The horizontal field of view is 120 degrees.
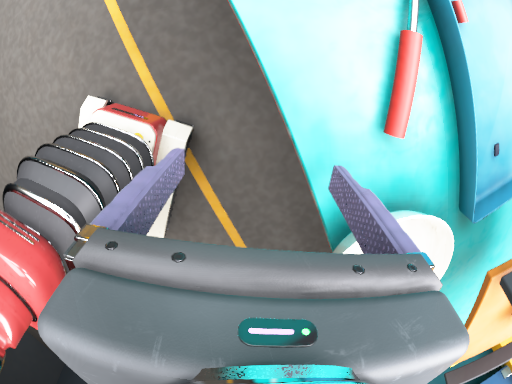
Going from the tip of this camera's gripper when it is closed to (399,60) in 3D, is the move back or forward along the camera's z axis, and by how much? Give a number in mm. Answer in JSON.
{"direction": "back", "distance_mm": 39}

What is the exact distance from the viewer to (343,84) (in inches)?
7.61

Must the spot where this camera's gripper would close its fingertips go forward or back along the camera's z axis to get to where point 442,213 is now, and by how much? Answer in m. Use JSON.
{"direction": "forward", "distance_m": 0.050}

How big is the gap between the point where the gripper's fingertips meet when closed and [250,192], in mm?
938

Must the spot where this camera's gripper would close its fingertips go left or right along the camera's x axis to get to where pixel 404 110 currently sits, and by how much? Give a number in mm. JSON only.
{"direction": "right", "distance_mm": 129}

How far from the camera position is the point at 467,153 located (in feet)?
0.651

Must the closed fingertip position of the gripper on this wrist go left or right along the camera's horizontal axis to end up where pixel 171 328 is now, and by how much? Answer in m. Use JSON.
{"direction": "left", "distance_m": 0.022}

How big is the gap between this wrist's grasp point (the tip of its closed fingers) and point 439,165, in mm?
211

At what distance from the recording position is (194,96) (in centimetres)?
93.9

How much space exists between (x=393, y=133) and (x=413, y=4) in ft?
0.416

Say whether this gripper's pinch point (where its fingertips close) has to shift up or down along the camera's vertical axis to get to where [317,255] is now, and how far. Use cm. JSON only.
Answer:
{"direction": "down", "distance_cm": 4.1}

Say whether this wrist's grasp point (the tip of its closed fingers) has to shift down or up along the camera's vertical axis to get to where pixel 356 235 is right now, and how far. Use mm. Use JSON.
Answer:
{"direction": "down", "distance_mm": 48}

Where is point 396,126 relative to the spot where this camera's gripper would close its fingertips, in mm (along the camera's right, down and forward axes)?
(124, -39, -18)

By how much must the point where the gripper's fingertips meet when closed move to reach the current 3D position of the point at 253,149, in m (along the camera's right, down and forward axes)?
(-0.013, -0.164, 0.841)

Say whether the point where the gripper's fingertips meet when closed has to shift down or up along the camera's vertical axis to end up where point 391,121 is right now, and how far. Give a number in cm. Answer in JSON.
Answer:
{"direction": "up", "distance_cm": 4.4}

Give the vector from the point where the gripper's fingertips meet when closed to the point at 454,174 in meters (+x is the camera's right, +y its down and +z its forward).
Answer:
(0.242, -0.002, 0.024)

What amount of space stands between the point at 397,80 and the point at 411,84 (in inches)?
0.52

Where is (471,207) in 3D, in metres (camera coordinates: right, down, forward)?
(0.265, 0.019, 0.218)

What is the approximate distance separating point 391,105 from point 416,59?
0.050m

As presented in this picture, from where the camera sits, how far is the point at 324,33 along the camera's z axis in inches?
6.79
